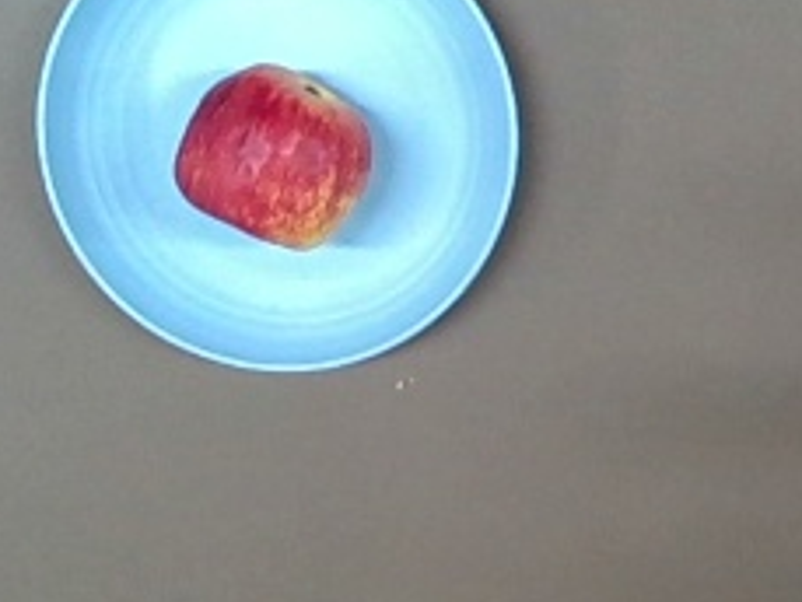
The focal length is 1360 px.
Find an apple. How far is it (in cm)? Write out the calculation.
Location: (274, 155)
Edge pixels: (194, 114), (360, 197)
Apparent span = √((360 − 194)² + (197 − 114)²) = 186 px
Actual span ≈ 7.0 cm
Depth = focal length × actual span ÷ apparent span = 1360 × 7.0 ÷ 186 = 51.2 cm
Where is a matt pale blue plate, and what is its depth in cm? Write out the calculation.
Location: (429, 43)
Edge pixels: (36, 133), (520, 133)
Apparent span = 520 − 36 = 484 px
Actual span ≈ 20.1 cm
Depth = focal length × actual span ÷ apparent span = 1360 × 20.1 ÷ 484 = 56.5 cm
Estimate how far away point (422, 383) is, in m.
0.610
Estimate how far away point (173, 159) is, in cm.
58.3
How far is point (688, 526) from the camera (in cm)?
62.7
